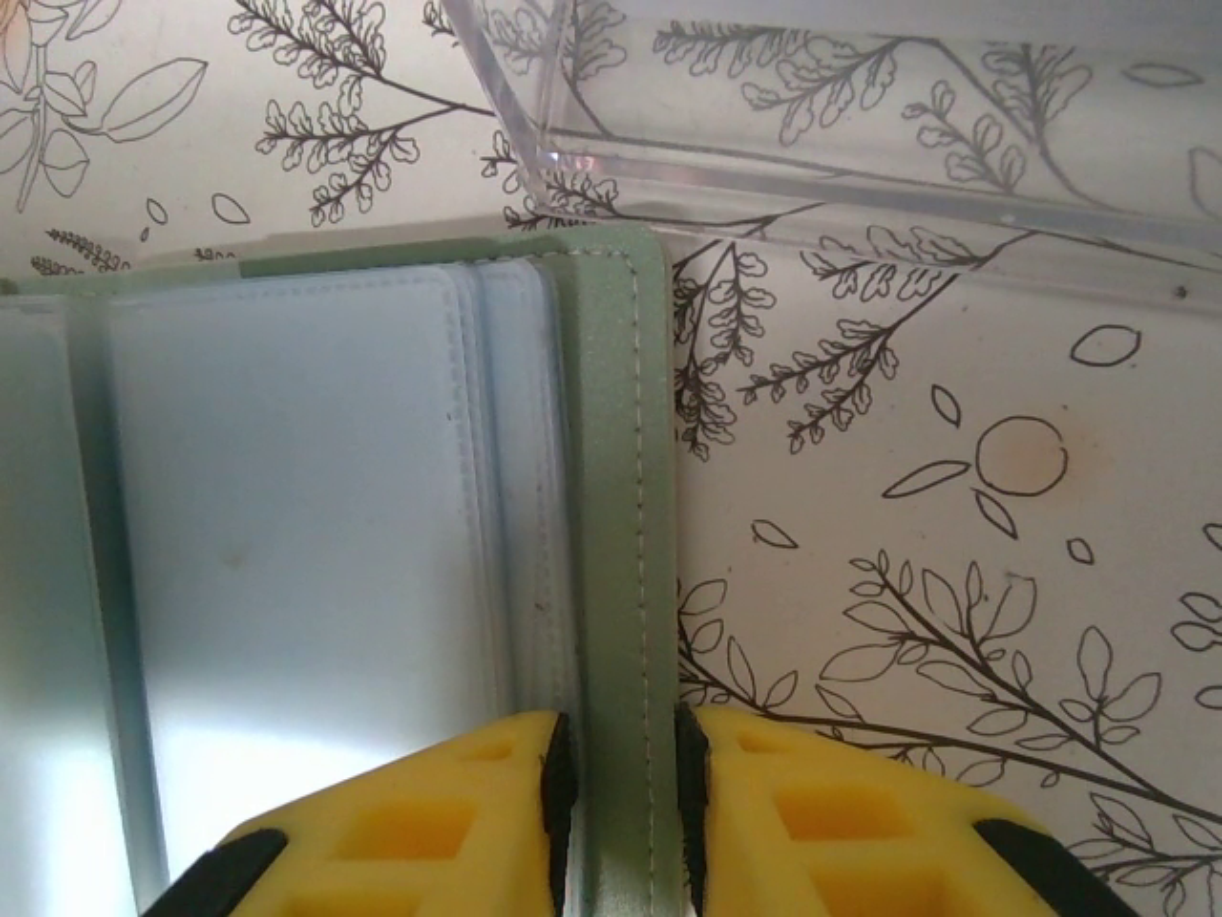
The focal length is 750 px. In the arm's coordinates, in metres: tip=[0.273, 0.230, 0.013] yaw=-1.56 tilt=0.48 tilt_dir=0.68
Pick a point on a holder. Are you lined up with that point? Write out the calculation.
Holder: pixel (344, 516)
Spot straight below the gripper: (626, 742)
Gap right in the picture ≈ -0.035 m
Gap up in the picture ≈ 0.029 m
Picture right, in the arm's axes = (cos(yaw), sin(yaw)) = (cos(-1.56), sin(-1.56)) = (0.011, -1.000)
Picture up, in the arm's axes = (-sin(yaw), cos(yaw)) = (1.000, 0.011)
Move = gap right × picture right + gap up × picture up = -0.035 × (0.011, -1.000) + 0.029 × (1.000, 0.011) = (0.029, 0.035) m
New position = tip + move = (0.273, 0.230) + (0.029, 0.035) = (0.302, 0.265) m
Distance to move = √(0.029² + 0.035²) = 0.045 m
Lined up (within 0.02 m)? 0.045 ≥ 0.02, so no
